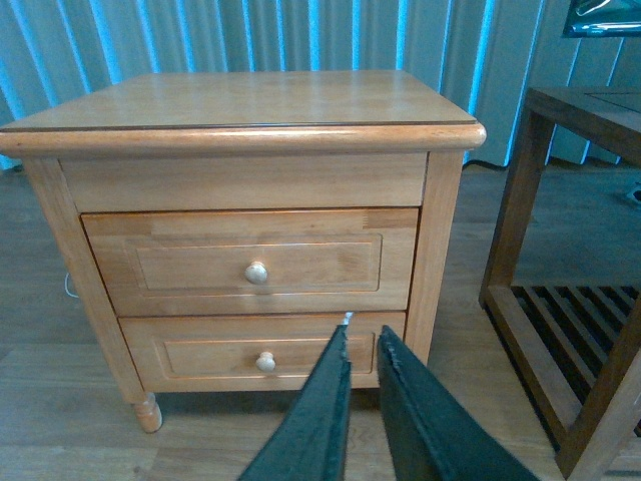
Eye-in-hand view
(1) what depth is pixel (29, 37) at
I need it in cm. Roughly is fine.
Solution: Depth: 140 cm.
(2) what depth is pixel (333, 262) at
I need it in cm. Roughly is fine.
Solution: Depth: 47 cm.
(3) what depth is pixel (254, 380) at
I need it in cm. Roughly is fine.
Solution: Depth: 58 cm.
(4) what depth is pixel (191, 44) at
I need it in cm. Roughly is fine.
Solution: Depth: 141 cm.
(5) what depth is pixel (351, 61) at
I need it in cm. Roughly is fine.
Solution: Depth: 143 cm.
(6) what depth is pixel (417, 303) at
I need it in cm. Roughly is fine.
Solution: Depth: 51 cm.
